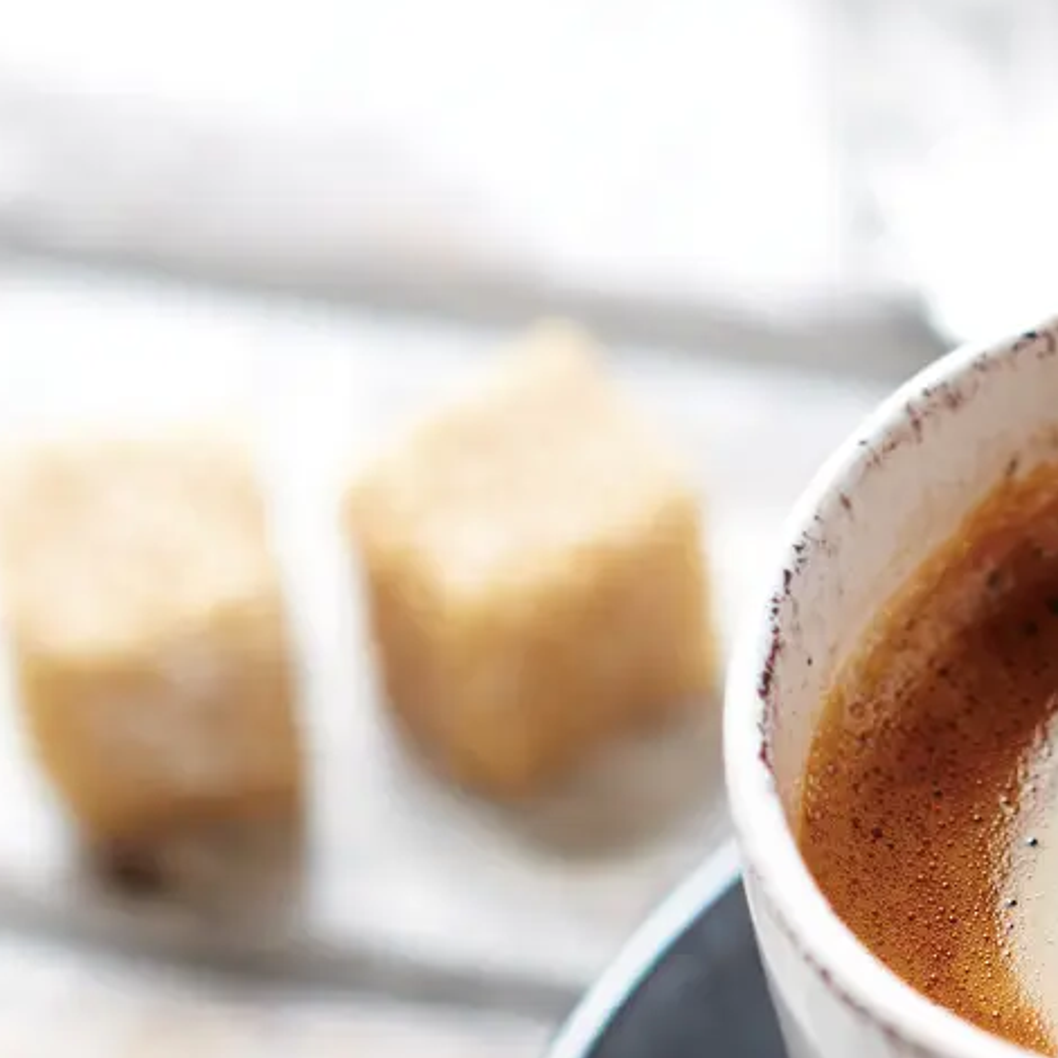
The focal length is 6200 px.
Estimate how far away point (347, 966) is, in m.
0.48
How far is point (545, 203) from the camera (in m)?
0.54
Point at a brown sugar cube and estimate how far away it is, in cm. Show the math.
Pixel: (532, 570)
Endpoints: (527, 786), (534, 334)
Apparent span = √((534 − 527)² + (786 − 334)²) = 452 px
Actual span ≈ 3.5 cm
Depth = focal length × actual span ÷ apparent span = 6200 × 3.5 ÷ 452 = 48.0 cm
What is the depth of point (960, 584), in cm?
41.5
